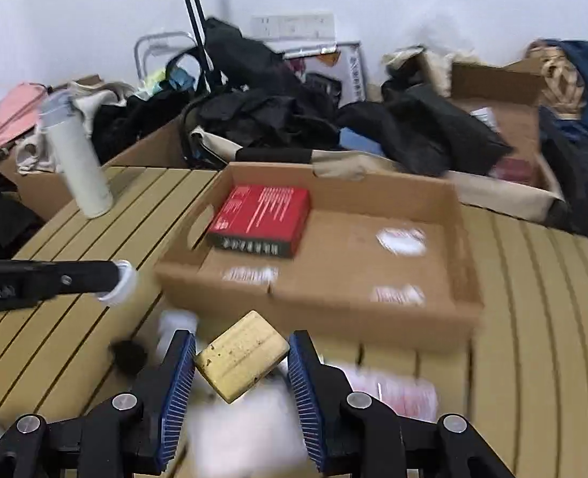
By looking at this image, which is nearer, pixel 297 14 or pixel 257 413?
pixel 257 413

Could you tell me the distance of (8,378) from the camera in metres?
0.258

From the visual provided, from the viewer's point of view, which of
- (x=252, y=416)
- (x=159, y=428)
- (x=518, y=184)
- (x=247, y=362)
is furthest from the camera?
(x=518, y=184)

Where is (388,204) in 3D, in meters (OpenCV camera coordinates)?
(0.128, -0.046, 0.430)

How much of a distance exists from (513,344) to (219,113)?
2.178 ft

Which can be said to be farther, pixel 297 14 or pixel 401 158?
pixel 297 14

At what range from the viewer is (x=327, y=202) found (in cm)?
45.3

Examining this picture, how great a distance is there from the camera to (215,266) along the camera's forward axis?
39.1cm

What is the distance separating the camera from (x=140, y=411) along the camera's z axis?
0.220 feet

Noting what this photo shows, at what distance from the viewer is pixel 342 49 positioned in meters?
0.785

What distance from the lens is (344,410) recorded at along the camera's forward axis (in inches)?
2.97

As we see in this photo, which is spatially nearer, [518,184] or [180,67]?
[518,184]

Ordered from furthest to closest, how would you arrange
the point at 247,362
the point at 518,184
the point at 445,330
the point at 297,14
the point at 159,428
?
the point at 297,14, the point at 518,184, the point at 445,330, the point at 247,362, the point at 159,428

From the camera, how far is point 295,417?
8.56 inches

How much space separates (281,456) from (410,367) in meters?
0.149

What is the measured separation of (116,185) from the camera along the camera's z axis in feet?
1.905

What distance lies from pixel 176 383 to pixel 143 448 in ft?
0.084

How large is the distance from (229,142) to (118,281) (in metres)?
0.537

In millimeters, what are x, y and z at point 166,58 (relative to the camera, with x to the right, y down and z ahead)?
(-431, -661, 998)

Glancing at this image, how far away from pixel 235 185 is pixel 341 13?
0.701m

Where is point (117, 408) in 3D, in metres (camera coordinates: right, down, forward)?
(-0.042, 0.042, 0.065)

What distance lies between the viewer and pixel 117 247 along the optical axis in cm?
43.4

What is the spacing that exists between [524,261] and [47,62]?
1847 millimetres
